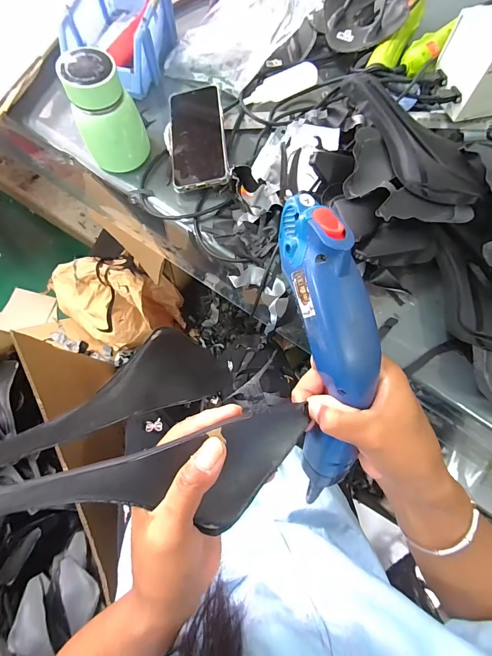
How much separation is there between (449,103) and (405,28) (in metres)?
0.135

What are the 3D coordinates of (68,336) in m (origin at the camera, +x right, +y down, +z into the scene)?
(-0.682, 0.034, 1.248)

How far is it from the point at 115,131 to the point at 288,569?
568 millimetres

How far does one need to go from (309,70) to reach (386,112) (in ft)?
0.482

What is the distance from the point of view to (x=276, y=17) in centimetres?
42.7

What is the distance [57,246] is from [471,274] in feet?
5.947

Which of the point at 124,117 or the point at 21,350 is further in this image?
the point at 21,350

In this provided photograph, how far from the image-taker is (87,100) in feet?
1.245

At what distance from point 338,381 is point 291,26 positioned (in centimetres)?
46.9

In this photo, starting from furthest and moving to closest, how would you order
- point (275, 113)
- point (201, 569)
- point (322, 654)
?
point (275, 113) > point (322, 654) > point (201, 569)

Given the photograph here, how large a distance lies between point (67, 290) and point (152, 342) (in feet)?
3.293

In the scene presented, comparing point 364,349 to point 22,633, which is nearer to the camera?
point 364,349

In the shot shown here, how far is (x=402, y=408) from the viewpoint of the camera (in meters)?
0.208

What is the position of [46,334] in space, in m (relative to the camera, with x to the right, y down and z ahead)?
(-0.769, 0.024, 1.251)

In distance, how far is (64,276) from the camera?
1.069 metres

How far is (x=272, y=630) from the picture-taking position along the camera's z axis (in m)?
0.246

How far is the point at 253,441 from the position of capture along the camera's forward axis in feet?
0.704

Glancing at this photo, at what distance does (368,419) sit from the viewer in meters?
0.202

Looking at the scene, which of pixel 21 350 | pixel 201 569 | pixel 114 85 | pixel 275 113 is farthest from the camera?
pixel 21 350

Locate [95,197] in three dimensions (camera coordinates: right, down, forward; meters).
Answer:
(-0.392, -0.341, 0.845)

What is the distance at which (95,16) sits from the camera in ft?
1.639

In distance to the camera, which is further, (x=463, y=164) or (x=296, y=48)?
(x=296, y=48)

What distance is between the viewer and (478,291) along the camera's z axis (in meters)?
0.391
